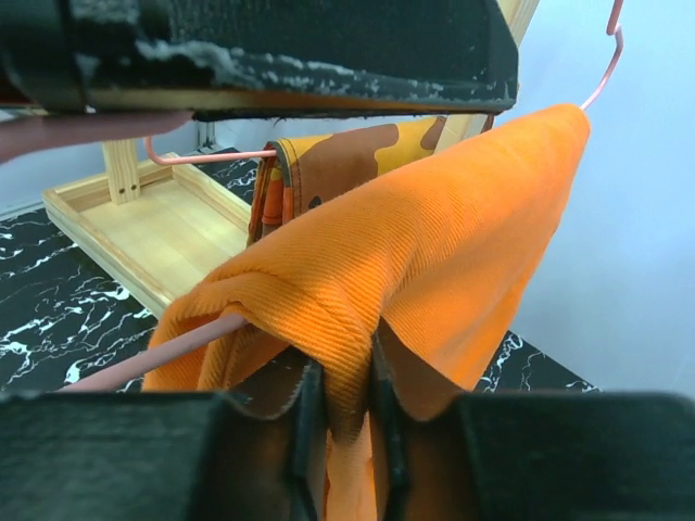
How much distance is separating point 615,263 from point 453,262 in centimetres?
54.4

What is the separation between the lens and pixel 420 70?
68mm

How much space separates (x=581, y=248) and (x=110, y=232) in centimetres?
72.1

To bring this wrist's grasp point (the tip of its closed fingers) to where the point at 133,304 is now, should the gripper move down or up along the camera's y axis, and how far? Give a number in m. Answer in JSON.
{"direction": "down", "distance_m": 0.036}

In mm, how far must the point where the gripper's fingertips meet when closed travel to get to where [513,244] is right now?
89

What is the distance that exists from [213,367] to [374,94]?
0.271ft

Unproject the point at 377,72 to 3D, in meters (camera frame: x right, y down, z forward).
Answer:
(0.004, -0.029, 0.063)

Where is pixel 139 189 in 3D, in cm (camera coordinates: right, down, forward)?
(-37.6, -13.4, 74.9)

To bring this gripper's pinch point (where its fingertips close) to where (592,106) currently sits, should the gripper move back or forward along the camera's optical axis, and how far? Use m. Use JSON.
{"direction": "forward", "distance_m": 0.371}

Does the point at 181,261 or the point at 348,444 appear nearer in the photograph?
the point at 348,444

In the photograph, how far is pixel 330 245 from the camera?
11.8 centimetres

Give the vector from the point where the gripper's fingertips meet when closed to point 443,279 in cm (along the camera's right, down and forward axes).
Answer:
(3.6, -1.4, 1.0)

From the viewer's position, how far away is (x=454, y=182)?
0.154m

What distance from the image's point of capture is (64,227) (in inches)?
25.59

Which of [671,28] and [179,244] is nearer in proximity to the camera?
[671,28]

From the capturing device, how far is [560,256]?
62.9 centimetres

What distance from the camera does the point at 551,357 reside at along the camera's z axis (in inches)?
28.09

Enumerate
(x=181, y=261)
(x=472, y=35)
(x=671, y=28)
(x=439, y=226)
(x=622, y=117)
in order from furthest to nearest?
(x=181, y=261) → (x=622, y=117) → (x=671, y=28) → (x=439, y=226) → (x=472, y=35)

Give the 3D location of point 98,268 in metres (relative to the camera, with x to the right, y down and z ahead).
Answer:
(-0.378, 0.005, 0.628)

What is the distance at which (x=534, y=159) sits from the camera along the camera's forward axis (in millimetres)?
193

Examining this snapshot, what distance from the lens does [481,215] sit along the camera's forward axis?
15.6 centimetres

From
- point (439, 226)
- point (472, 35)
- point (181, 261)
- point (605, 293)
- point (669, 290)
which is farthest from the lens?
point (181, 261)

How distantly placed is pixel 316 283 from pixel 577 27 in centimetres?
55.3

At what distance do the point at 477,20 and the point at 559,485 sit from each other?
0.239ft

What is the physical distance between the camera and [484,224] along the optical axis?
0.158 m

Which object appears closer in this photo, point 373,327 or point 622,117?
point 373,327

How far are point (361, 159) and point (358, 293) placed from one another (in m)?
0.239
